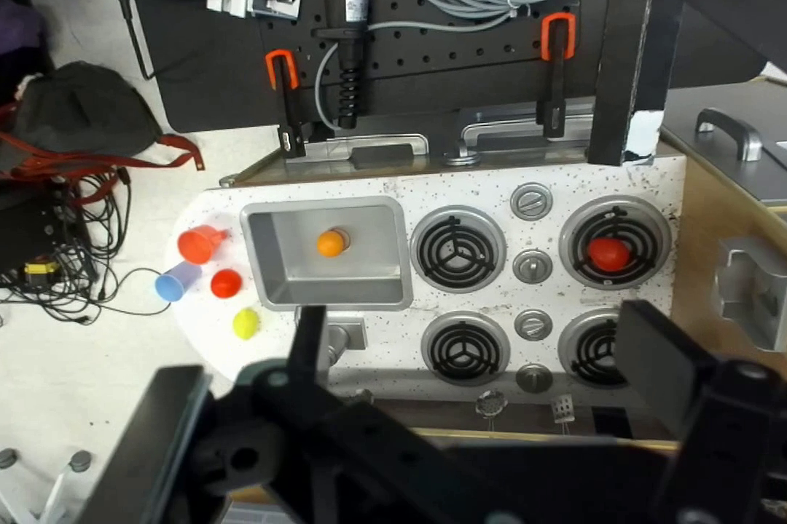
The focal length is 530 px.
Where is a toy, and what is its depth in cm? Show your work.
Location: (608, 254)
Edge pixels: (588, 253), (630, 257)
Size in the image = √((630 − 588)² + (257 − 253)²) = 42 px
Physical size ≈ 5.2 cm
Distance from the camera = focal length × physical size / size in the image = 530 × 5.2 / 42 = 65.6 cm
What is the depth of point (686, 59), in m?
0.578
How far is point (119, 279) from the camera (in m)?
1.767
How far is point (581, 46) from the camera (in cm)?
54.6
